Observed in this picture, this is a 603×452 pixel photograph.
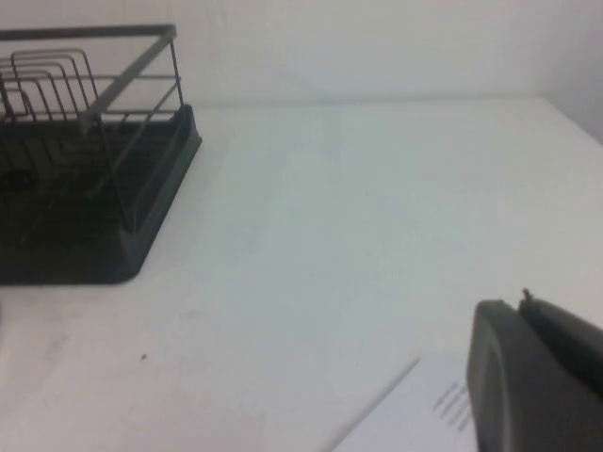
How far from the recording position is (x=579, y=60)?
72.7cm

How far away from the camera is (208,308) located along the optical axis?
390 mm

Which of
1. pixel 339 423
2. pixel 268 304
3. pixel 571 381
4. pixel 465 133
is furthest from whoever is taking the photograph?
pixel 465 133

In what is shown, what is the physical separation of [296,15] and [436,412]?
547 mm

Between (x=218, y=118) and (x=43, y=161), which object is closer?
(x=43, y=161)

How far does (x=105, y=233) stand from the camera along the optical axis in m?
0.402

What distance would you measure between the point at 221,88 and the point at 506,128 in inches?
14.19

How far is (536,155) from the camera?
0.587 meters

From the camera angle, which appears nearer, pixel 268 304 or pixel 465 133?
pixel 268 304

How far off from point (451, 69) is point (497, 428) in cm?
70.1

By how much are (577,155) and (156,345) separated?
18.11 inches

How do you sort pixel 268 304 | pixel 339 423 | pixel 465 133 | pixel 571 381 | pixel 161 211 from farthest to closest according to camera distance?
pixel 465 133
pixel 161 211
pixel 268 304
pixel 339 423
pixel 571 381

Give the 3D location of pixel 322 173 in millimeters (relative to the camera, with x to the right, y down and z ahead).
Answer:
(29, -59, 571)

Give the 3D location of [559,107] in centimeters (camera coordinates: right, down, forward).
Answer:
(35.1, -16.5, 76.0)

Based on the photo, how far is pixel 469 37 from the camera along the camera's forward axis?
71.2cm

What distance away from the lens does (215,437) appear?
0.296m

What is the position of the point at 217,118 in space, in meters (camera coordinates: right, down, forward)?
(-0.098, -0.146, 0.728)

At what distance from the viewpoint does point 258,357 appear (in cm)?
34.6

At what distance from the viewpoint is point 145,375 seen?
0.337 m

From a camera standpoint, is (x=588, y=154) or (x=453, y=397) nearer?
(x=453, y=397)

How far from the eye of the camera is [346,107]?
2.440 ft

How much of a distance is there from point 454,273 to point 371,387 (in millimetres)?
131

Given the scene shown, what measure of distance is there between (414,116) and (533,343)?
0.642m
